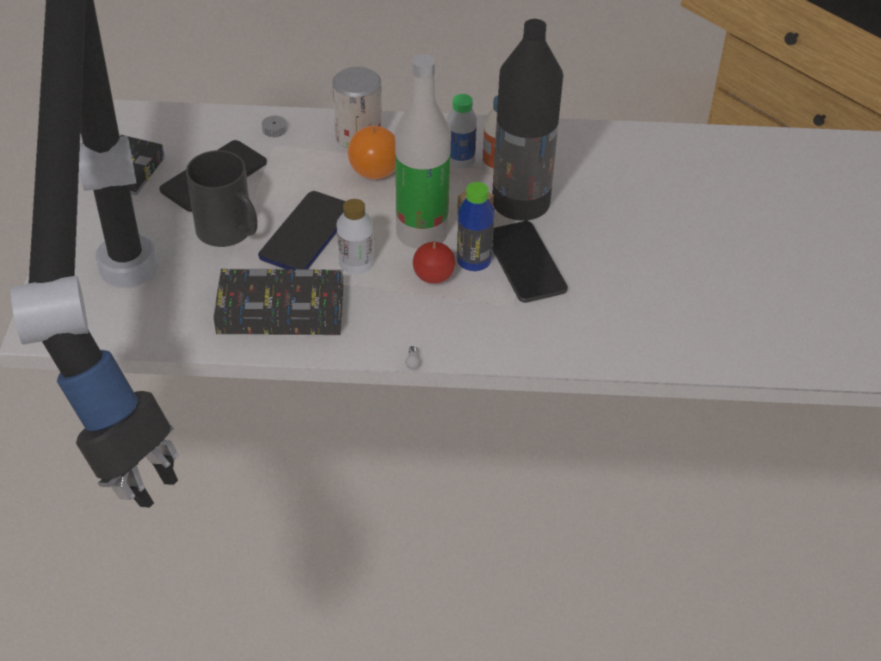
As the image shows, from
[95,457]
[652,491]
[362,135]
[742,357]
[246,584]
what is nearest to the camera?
[95,457]

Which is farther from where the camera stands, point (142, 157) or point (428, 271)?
point (142, 157)

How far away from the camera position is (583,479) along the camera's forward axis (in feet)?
8.945

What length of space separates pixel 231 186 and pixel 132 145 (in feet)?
0.875

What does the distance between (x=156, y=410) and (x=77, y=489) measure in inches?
51.36

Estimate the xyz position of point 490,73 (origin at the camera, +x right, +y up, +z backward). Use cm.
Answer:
(13.8, 70.3, -365.9)

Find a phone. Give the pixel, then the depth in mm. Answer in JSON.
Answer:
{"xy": [304, 232], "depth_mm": 1936}

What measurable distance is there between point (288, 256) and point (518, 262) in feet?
1.073

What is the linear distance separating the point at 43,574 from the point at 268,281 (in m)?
1.039

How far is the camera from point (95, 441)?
56.10 inches

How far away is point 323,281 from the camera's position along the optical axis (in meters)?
1.833

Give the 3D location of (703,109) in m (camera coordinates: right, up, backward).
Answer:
(0.701, 0.589, -3.566)

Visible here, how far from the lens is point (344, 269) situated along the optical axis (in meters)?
1.894

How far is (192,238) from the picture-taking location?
193.6 cm

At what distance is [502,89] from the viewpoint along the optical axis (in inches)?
72.10

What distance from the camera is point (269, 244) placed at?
1.919 metres

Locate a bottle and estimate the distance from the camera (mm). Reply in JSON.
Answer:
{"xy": [355, 237], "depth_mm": 1841}

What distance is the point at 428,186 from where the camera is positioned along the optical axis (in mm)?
1843

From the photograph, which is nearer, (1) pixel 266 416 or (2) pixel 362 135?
(2) pixel 362 135
